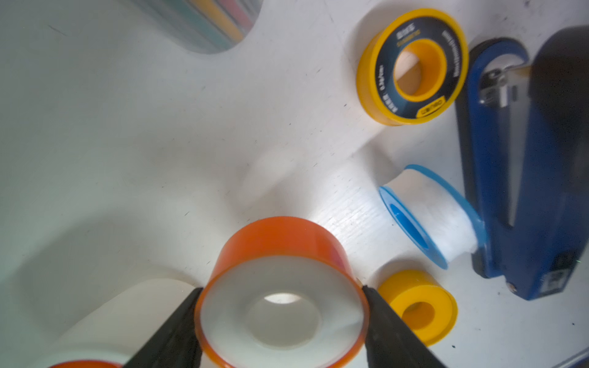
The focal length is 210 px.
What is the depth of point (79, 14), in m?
0.118
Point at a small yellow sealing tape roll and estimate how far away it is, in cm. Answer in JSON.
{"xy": [426, 307], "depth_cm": 16.4}
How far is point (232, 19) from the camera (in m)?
0.100
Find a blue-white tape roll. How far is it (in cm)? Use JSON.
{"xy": [434, 215], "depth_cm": 10.0}
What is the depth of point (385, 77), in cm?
11.3
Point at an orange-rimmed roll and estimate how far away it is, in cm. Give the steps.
Location: (301, 280)
Edge pixels: (202, 292), (363, 292)
Apparent size = 363 - 202 = 161 px
Physical size ≈ 6.3 cm
Depth = focal length · physical size / apparent size = 210 · 6.3 / 161 = 8.2 cm
